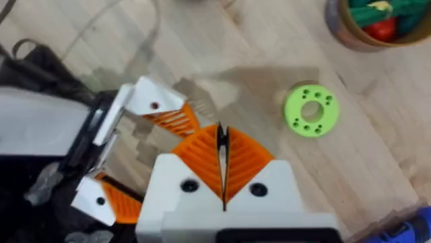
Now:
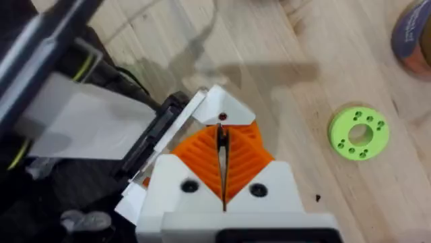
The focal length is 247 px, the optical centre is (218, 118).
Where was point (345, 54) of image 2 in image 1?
[285, 37]
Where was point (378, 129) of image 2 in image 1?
[327, 103]
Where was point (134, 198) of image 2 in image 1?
[88, 193]
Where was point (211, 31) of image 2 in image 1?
[158, 33]
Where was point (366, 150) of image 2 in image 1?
[320, 125]
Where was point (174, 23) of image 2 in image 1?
[123, 31]
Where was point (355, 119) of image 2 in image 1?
[304, 97]
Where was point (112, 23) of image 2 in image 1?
[65, 39]
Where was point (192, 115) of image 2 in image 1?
[124, 108]
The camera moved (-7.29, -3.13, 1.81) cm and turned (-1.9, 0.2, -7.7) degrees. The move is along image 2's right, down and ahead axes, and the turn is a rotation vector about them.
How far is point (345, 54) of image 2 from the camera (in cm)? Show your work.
Match in image 1: (285, 37)
Lens distortion: small
Without the rotation = (285, 37) rotated by (1.9, -0.2, 7.7) degrees = (296, 38)
Parallax in x = 296 - 345 = -49 px
Pixels from centre = 296 - 218 = 78 px
Depth = (focal length × move right - pixels from centre × move ahead) / parallax = (247 × (-7.29) - 78 × 1.81) / (-49) = (-1800.63 - 141.18) / (-49) = -1941.81 / (-49) = 39.6 cm
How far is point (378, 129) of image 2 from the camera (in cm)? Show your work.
Match in image 1: (327, 103)
Lens distortion: small
Without the rotation = (327, 103) rotated by (1.9, -0.2, 7.7) degrees = (328, 110)
Parallax in x = 328 - 378 = -50 px
Pixels from centre = 328 - 218 = 110 px
Depth = (focal length × move right - pixels from centre × move ahead) / parallax = (247 × (-7.29) - 110 × 1.81) / (-50) = (-1800.63 - 199.1) / (-50) = -1999.73 / (-50) = 40.0 cm
